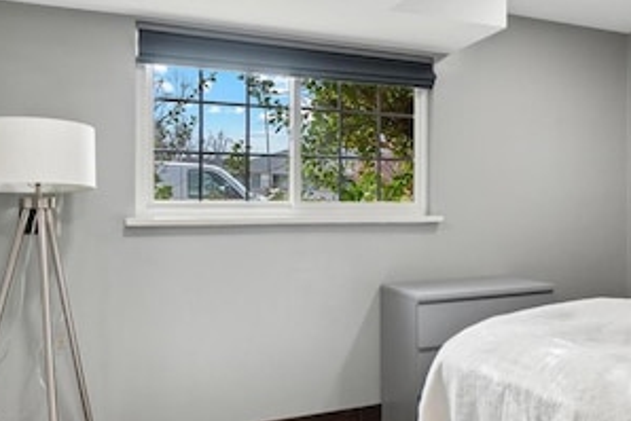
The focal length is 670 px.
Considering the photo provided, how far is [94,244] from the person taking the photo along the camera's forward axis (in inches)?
129

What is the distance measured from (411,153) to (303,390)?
1.41m

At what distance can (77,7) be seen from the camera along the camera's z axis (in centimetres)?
322

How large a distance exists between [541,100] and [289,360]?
6.86 ft

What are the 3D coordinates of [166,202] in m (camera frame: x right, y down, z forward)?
(-0.69, -0.04, 3.44)

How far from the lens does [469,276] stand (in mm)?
3773

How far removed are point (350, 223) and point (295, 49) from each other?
0.94 metres

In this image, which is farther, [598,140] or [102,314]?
[598,140]

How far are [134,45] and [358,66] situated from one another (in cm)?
108

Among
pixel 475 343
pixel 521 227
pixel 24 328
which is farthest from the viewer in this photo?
pixel 521 227

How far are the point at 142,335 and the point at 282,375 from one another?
70 cm

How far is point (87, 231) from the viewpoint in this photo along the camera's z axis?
3257 mm

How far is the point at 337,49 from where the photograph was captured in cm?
356

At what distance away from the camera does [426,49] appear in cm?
358

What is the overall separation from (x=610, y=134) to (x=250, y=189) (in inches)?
89.8

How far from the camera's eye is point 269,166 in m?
3.60

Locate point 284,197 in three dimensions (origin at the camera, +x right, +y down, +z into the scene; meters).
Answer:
(-0.14, -0.07, 3.63)

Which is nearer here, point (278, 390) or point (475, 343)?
point (475, 343)

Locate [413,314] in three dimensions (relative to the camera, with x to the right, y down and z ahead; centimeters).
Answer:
(49, 50, 324)

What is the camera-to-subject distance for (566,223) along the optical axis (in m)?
3.95

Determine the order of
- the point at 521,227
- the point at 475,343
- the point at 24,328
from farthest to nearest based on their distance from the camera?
the point at 521,227, the point at 24,328, the point at 475,343

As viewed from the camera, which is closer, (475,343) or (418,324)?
(475,343)

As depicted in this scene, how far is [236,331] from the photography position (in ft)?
11.3
